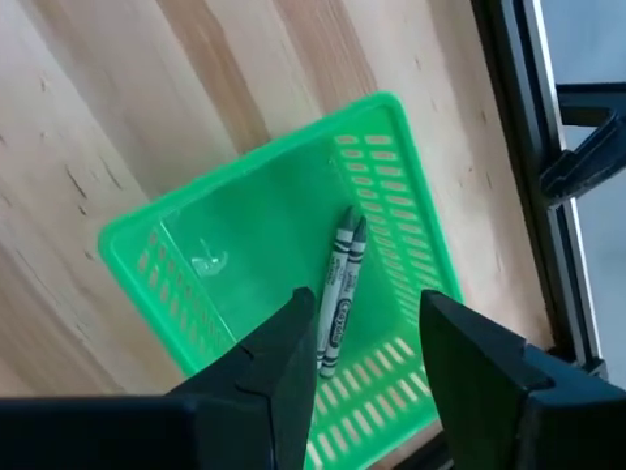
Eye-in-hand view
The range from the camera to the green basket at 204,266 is 7.9 inches.
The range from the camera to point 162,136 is 7.1 inches.
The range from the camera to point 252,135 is 7.6 inches.
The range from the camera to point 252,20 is 7.1 inches.
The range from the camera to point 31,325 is 7.3 inches.
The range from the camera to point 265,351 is 2.8 inches.
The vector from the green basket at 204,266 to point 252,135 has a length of 2.6 inches.
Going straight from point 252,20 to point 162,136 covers 2.5 inches.
